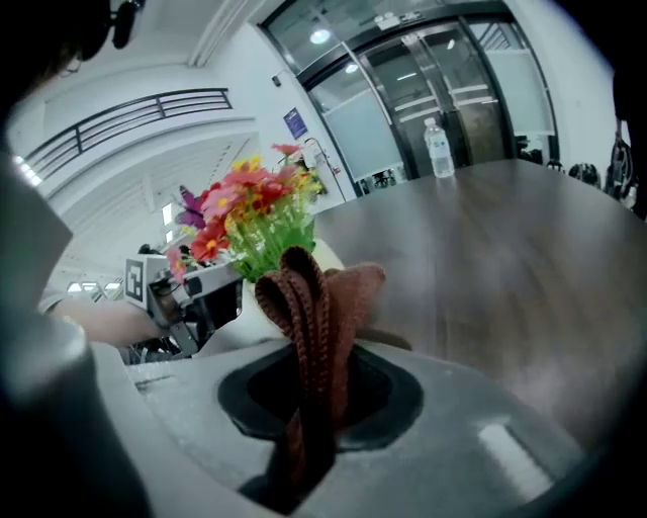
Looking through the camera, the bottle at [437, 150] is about 14.0in away.
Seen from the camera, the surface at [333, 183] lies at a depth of 86.0in.
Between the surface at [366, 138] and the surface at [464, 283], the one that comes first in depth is the surface at [464, 283].
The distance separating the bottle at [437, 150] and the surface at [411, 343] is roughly 21.9in.
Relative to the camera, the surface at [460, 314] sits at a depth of 4.1in.
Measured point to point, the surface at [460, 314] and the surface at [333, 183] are 94.8in apart.
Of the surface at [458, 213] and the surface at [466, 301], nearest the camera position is the surface at [466, 301].
